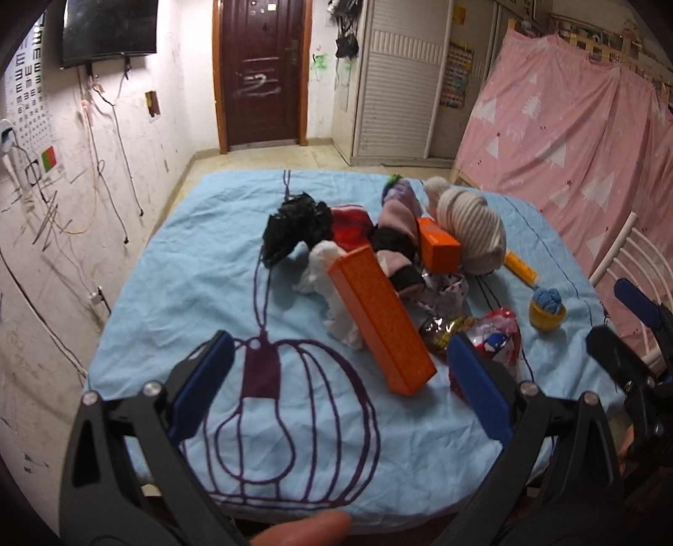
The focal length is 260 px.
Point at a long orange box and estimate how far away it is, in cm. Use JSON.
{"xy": [374, 305], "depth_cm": 14.2}
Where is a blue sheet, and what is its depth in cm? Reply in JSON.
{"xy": [314, 433], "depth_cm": 12.7}
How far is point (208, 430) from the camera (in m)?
0.119
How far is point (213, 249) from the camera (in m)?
0.231
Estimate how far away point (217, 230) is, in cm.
25.3
